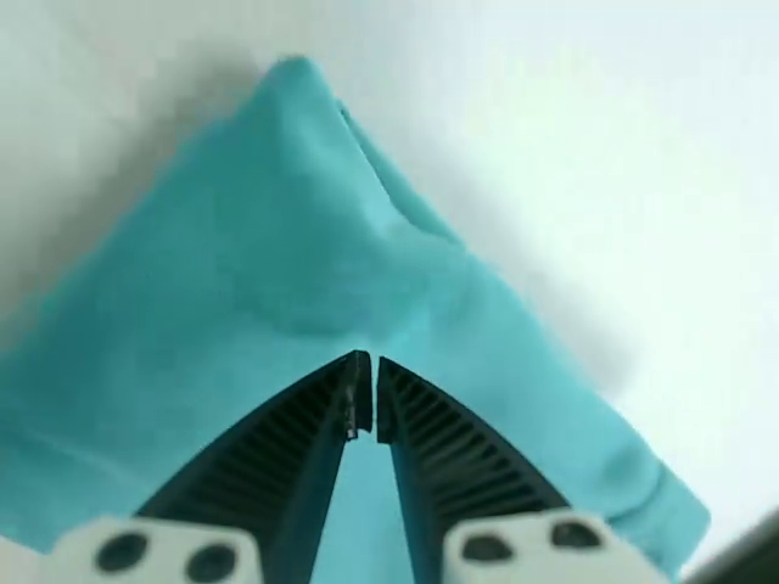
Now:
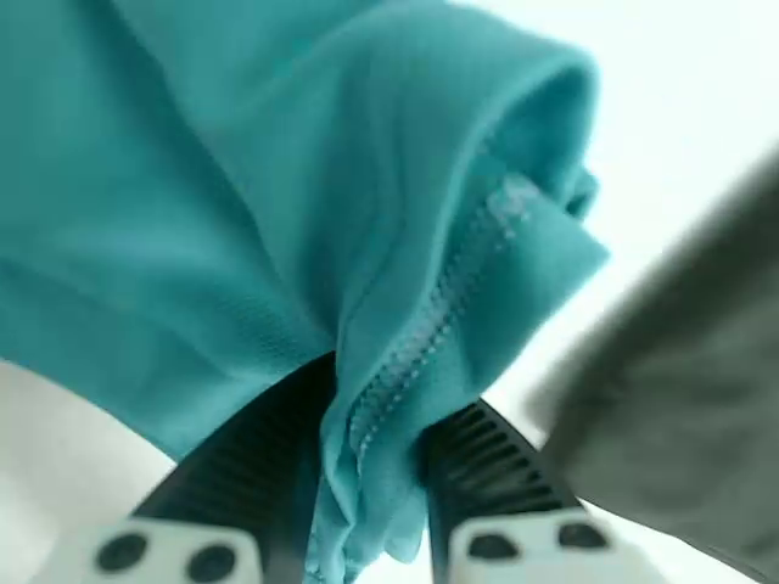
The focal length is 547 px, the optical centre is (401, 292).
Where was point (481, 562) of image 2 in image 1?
on the gripper
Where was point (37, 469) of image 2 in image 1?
out of view
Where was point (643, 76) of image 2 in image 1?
[740, 411]
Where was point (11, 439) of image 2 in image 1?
out of view
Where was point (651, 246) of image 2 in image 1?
[713, 540]
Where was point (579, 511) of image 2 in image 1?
on the gripper
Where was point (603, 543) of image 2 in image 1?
on the gripper
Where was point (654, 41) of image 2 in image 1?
[754, 389]
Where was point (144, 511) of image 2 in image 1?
on the gripper
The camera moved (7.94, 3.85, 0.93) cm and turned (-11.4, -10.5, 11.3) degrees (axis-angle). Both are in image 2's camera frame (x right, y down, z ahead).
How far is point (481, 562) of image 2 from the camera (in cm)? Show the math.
Same point in image 1: it moves with the camera, so can't triangulate
Depth by eye: about 7.1 cm
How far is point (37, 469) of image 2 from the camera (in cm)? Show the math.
Same point in image 1: out of view, so can't triangulate
Depth by eye: about 22.7 cm
